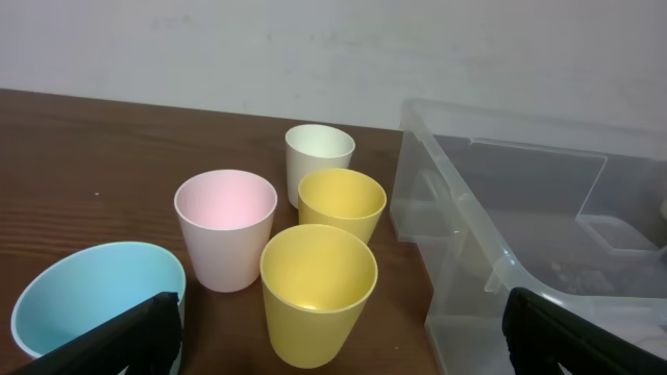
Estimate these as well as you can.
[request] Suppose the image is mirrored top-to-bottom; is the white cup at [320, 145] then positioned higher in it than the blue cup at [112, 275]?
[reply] No
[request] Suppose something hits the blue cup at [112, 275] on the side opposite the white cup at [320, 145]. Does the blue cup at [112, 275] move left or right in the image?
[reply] Right
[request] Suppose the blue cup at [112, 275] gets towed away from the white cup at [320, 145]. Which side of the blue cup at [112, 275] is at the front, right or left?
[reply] Left
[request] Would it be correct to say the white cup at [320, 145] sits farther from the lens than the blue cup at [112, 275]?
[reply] Yes
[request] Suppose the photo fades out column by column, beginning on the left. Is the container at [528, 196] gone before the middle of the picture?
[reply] No
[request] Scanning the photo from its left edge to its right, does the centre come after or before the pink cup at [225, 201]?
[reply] After
